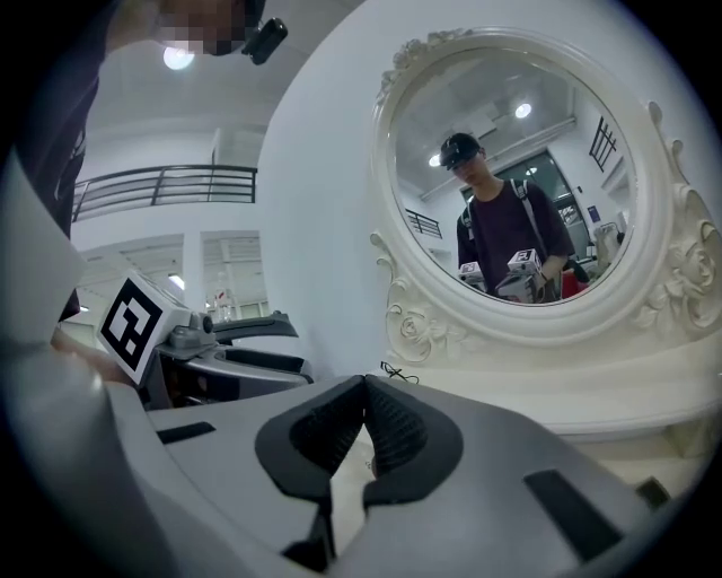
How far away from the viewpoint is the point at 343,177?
49.7cm

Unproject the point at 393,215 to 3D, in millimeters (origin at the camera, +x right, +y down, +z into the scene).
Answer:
(60, -170, 348)

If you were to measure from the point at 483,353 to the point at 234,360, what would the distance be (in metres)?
0.362

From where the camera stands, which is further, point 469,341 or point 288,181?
point 288,181

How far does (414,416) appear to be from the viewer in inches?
2.42

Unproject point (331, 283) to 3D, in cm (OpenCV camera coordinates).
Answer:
(-13.2, -3.7, 65.0)

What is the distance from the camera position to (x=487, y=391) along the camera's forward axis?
203 mm

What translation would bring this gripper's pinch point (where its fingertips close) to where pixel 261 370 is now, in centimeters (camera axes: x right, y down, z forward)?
(-7.2, 0.5, 0.4)

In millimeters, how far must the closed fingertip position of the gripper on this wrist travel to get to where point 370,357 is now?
451

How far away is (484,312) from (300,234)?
0.852m

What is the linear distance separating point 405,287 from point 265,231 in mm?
1764

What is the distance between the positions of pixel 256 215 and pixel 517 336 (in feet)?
9.377

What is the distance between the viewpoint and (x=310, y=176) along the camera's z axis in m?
0.673

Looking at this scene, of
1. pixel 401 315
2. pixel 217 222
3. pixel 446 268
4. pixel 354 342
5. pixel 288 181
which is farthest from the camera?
pixel 217 222

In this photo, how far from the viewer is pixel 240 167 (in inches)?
83.93

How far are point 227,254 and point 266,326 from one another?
2.842m

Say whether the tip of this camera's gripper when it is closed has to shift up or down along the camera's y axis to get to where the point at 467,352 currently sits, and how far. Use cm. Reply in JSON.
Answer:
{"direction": "down", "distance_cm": 5.4}

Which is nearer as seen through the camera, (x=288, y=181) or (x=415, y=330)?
(x=415, y=330)

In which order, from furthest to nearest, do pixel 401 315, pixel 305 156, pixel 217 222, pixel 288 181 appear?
pixel 217 222
pixel 288 181
pixel 305 156
pixel 401 315

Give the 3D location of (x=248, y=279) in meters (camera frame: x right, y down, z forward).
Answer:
(-2.206, -0.266, 2.860)

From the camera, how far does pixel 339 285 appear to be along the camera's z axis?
611mm

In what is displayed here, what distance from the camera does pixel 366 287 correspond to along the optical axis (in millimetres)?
501

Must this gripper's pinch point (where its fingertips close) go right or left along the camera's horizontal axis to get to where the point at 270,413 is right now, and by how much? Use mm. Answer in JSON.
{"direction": "left", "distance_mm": 31}

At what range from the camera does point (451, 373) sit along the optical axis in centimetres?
29.1

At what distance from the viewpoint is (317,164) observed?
0.615m

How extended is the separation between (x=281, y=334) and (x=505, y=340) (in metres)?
0.633

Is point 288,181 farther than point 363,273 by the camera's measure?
Yes
